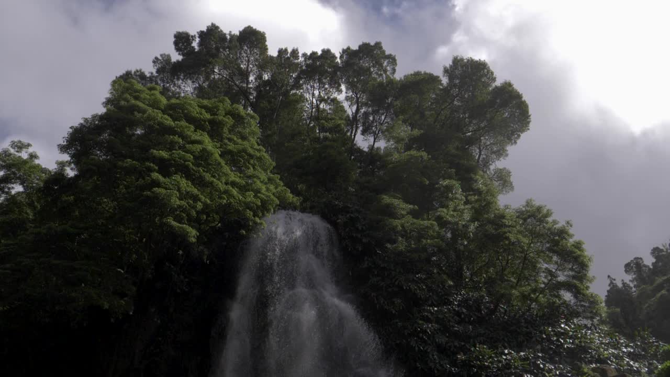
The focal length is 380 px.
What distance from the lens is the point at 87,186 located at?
11719 millimetres

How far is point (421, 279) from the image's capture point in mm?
17625

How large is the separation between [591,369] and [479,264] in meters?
6.33

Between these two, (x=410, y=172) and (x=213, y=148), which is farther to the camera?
(x=410, y=172)

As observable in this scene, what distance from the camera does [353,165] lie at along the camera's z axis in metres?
23.9

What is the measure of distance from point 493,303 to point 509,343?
247cm

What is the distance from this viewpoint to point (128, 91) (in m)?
14.3

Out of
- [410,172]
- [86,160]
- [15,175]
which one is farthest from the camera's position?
[410,172]

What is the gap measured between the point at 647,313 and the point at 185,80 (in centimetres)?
4671

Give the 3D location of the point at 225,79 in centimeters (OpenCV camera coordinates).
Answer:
(-831, -831, 2902)

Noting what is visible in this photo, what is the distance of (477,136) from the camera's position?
32344 millimetres

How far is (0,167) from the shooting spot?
16.7 metres

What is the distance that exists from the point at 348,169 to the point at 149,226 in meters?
14.1

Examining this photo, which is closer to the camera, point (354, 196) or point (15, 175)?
point (15, 175)

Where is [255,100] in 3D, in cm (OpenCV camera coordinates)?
(-607, -671, 2916)

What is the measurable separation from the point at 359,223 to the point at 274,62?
16.0 m

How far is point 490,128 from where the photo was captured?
32.0 meters

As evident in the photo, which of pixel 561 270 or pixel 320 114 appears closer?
pixel 561 270

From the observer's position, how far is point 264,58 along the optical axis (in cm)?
2908

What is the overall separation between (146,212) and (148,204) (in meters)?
0.23

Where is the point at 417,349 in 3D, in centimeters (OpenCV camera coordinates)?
(315, 615, 1455)

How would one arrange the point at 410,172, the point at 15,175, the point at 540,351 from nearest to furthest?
the point at 540,351
the point at 15,175
the point at 410,172

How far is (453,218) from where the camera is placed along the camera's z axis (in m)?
17.0
